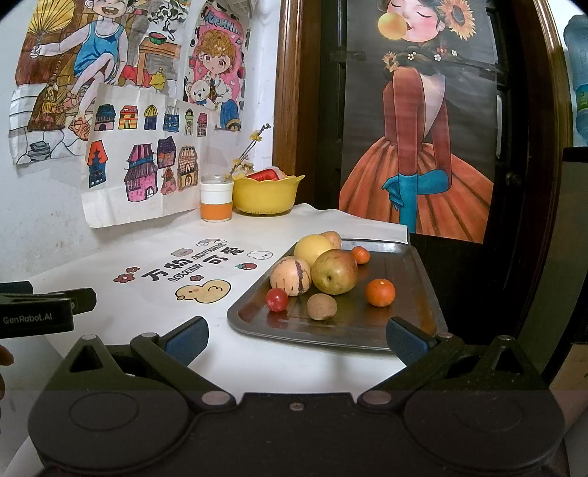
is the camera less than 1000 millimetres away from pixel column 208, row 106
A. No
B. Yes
B. Yes
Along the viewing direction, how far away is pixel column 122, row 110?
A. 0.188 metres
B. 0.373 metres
B. 0.373 metres
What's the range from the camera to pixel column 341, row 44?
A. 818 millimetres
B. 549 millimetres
A. 818 millimetres
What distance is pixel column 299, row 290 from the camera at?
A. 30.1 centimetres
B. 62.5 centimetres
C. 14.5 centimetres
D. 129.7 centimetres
A. 30.1 centimetres
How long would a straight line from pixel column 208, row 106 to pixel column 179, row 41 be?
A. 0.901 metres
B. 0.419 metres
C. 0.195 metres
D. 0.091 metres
C. 0.195 metres
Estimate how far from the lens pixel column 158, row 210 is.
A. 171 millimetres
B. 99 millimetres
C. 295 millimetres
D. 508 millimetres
D. 508 millimetres
